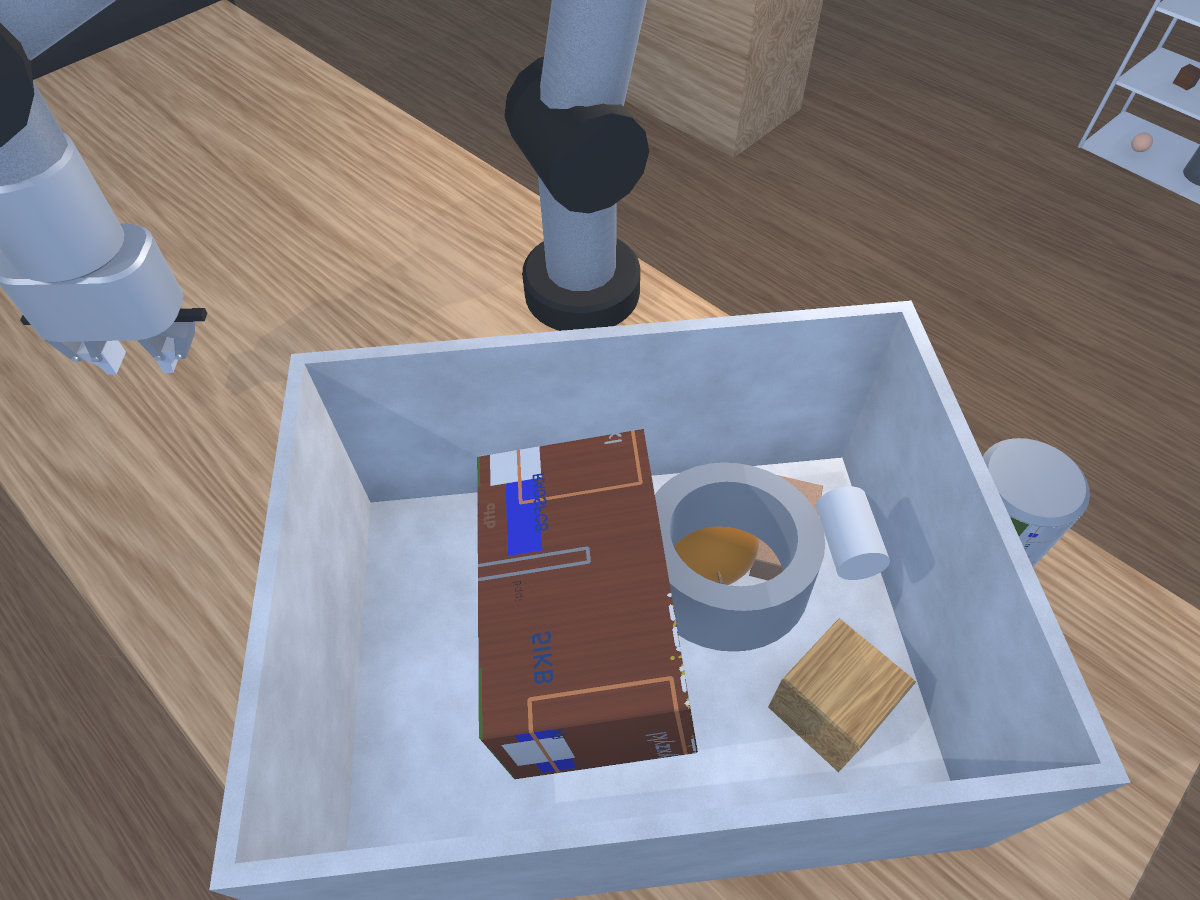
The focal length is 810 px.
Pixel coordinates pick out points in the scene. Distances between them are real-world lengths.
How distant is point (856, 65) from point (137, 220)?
191.6cm

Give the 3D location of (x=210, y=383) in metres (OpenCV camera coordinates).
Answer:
(-0.346, -0.059, 0.718)

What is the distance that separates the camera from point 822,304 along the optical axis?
64.89 inches

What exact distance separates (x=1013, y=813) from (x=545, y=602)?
0.251m

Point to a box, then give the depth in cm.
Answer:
(576, 611), 38.4 cm

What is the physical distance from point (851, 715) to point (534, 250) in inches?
19.34

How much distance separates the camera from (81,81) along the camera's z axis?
1000mm

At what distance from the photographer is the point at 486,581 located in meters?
0.401

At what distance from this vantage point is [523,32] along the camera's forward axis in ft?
7.448

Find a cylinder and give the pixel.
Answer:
(852, 533)

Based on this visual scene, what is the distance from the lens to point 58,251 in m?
0.496

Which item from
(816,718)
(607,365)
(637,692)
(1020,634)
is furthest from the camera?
(607,365)

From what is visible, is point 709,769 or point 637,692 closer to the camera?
point 637,692

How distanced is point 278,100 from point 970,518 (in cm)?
90.9

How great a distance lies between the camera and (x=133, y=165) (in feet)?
2.956

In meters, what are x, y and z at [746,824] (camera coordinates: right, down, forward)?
(0.063, 0.162, 0.350)

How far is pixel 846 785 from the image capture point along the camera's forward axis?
20.29 inches

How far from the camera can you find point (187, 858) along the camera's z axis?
1.079 metres

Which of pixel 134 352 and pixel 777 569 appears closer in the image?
pixel 777 569
